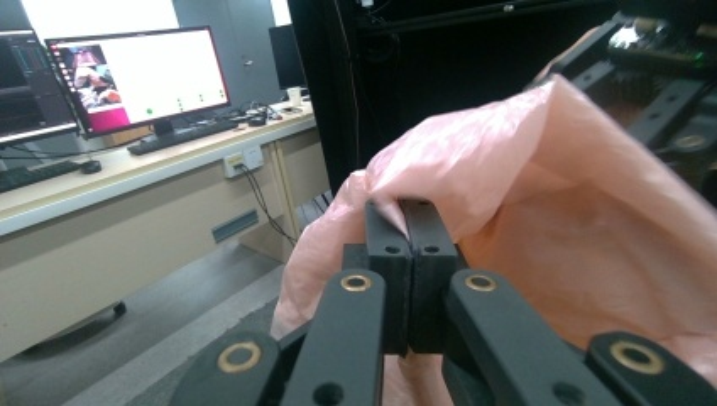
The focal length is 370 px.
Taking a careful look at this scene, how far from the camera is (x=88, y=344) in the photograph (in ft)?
5.02

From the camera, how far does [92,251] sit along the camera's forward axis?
1152 mm

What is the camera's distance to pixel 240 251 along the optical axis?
2096 millimetres

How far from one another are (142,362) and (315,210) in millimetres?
1232

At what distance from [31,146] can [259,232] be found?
100.8cm

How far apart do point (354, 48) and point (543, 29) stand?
643mm

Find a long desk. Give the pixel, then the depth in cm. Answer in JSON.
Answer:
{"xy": [127, 178], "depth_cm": 116.6}

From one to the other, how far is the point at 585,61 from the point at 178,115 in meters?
1.72

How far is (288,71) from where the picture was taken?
2.12m

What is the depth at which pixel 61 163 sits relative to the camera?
131.4 centimetres

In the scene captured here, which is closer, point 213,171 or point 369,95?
point 213,171

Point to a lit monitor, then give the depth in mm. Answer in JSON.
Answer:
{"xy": [139, 76], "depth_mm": 1461}

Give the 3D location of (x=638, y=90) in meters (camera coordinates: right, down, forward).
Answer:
(0.123, -0.049, 0.160)

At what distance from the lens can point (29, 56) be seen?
1228 millimetres

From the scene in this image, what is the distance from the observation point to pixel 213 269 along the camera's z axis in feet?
6.37

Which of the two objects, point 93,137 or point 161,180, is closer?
point 161,180

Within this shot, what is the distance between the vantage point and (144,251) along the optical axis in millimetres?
1277

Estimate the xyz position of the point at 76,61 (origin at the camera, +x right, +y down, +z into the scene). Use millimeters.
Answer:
(-1016, -507, 1309)

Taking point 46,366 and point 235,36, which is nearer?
point 46,366
